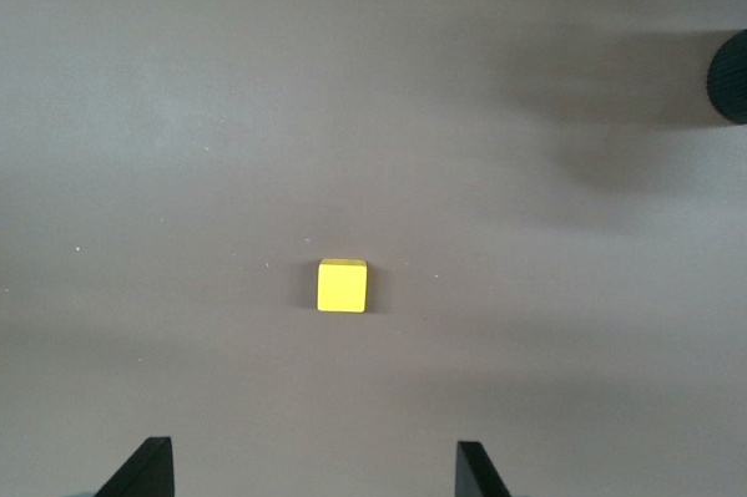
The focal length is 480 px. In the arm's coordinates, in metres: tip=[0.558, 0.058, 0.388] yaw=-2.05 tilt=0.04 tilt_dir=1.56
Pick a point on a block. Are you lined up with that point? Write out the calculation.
Block: pixel (342, 287)
Spot straight below the gripper: (349, 290)
Offset right in the picture ≈ -0.008 m
Offset up in the picture ≈ 0.004 m
Picture right, in the arm's axes = (cos(yaw), sin(yaw)) = (cos(-2.05), sin(-2.05)) = (-0.461, -0.887)
Picture up, in the arm's axes = (-sin(yaw), cos(yaw)) = (0.887, -0.461)
Move = offset right × picture right + offset up × picture up = -0.008 × (-0.461, -0.887) + 0.004 × (0.887, -0.461) = (0.007, 0.005) m
Target = tip + move = (0.558, 0.058) + (0.007, 0.005) = (0.565, 0.063) m
Distance to move = √(0.007² + 0.005²) = 0.009 m
Lined up (within 0.02 m)? 0.009 < 0.02, so yes
